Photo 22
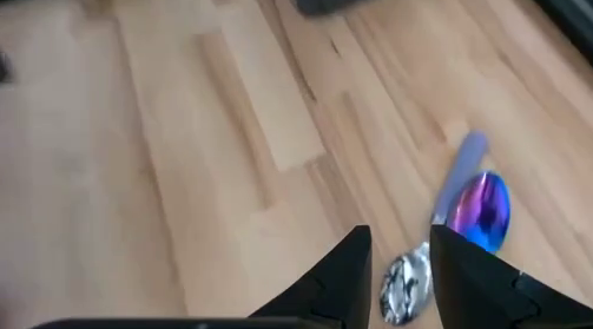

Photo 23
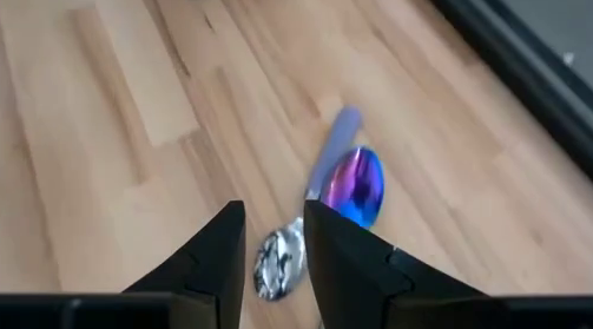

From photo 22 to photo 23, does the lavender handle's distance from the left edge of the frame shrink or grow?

shrink

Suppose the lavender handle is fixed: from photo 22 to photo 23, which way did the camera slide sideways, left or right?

right

